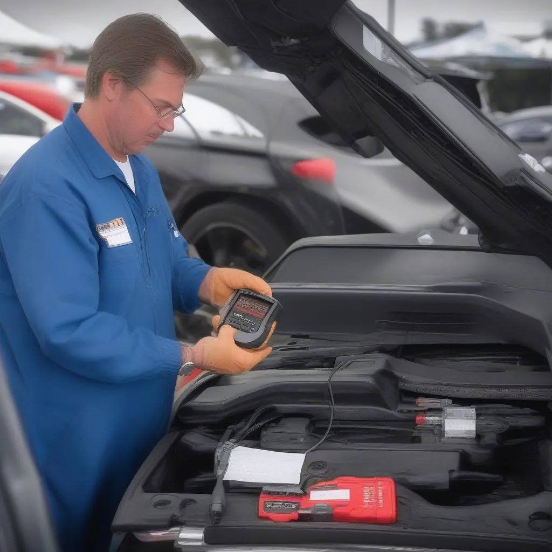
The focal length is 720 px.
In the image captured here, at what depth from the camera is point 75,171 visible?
5.00 feet

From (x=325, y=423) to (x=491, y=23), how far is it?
533 inches

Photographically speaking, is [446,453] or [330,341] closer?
[446,453]

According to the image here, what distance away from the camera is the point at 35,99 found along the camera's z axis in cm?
558

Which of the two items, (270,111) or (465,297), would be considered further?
(270,111)

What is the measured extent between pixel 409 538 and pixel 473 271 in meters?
1.15

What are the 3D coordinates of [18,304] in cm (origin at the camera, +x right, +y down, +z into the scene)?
(-55, 6, 154)

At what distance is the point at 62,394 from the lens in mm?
1581

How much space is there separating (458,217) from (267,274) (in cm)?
202

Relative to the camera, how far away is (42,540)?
107 cm

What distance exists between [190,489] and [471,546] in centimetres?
69

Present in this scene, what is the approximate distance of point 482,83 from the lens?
4.92m

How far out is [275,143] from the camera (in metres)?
4.30

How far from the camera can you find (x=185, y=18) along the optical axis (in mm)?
6945

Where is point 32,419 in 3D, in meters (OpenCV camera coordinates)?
(-0.55, 0.32, 1.61)

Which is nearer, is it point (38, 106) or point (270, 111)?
point (270, 111)

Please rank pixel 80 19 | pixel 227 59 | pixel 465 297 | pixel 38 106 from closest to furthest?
1. pixel 465 297
2. pixel 38 106
3. pixel 80 19
4. pixel 227 59

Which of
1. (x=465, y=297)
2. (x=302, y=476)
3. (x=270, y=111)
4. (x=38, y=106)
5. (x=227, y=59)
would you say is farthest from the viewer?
(x=227, y=59)

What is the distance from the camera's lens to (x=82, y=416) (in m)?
1.59

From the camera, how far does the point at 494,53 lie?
1380 cm

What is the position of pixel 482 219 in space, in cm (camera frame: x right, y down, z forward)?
(54, -15, 188)

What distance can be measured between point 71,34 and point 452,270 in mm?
7851

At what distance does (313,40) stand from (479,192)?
1.82 ft
